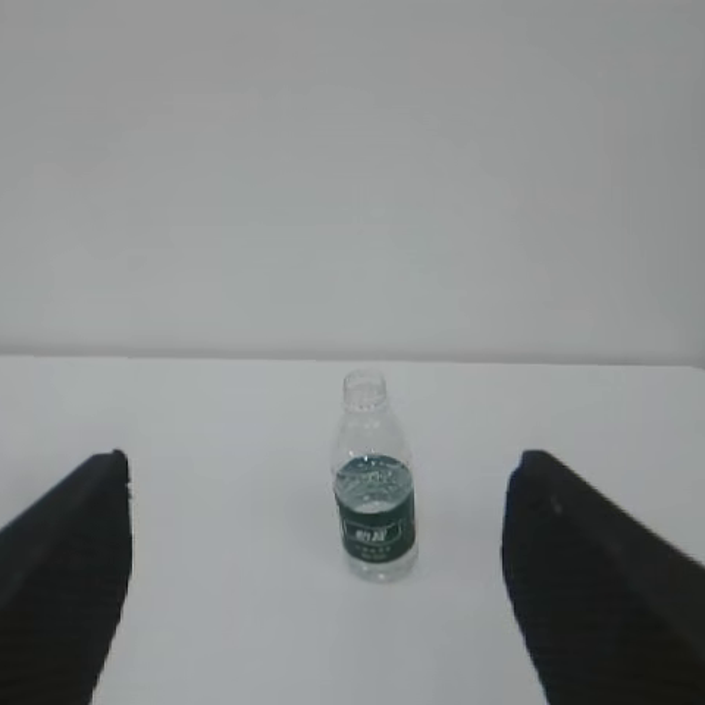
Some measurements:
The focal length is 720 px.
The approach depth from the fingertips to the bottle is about 31.3 cm.
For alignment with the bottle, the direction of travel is right.
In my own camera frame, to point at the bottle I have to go down.
